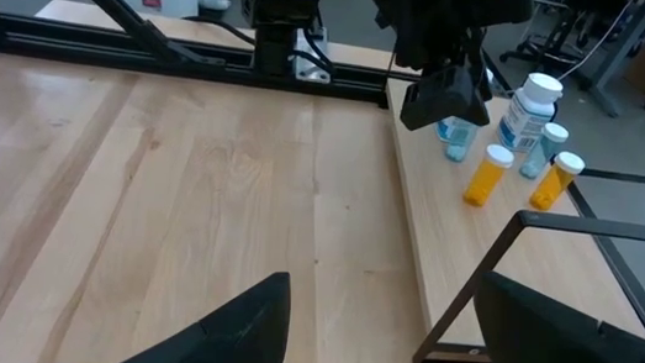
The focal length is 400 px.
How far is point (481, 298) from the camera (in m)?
0.10
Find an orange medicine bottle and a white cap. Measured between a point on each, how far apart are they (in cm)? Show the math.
Orange medicine bottle: at (498, 158), depth ≈ 36.5 cm
White cap: at (570, 162), depth ≈ 38.4 cm
Offset across the image ≈ 7.7 cm
Depth offset = 38.4 - 36.5 = 1.9 cm
Total distance = sqrt(offset across the image^2 + depth offset^2) = sqrt(7.7^2 + 1.9^2) = 7.9 cm
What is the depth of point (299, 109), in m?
0.55
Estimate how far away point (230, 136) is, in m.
0.48
